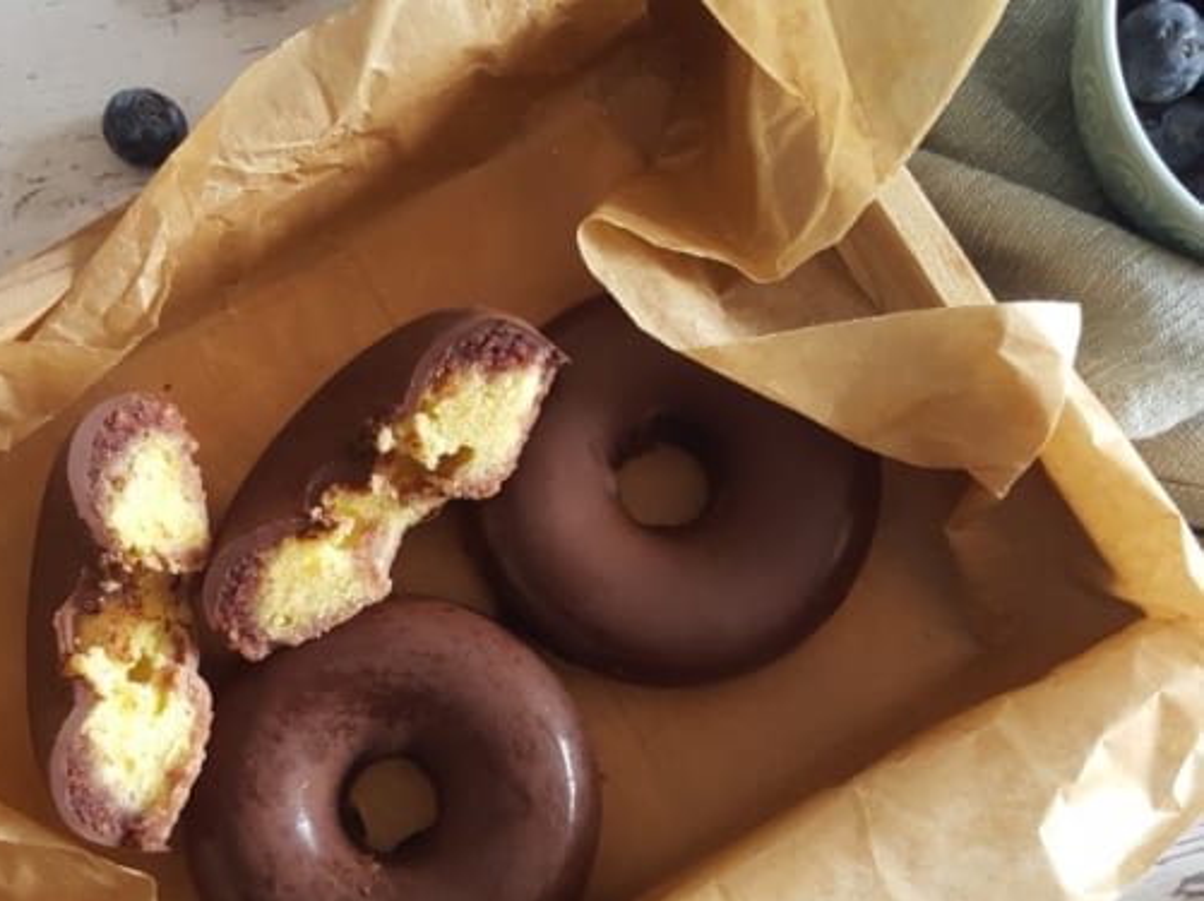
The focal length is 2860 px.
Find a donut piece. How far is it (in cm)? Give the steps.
Location: (118, 625)
Endpoints: (114, 842), (123, 395)
Size in the image = sqrt((123 - 114)**2 + (842 - 395)**2) = 447 px
True size ~ 7.4 cm
Distance from the camera = focal length * true size / size in the image = 2860 * 7.4 / 447 = 47.3 cm
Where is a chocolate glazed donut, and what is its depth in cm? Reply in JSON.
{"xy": [436, 873], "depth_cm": 47.7}
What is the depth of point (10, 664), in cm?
49.8
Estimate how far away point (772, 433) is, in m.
0.486
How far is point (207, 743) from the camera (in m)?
0.484
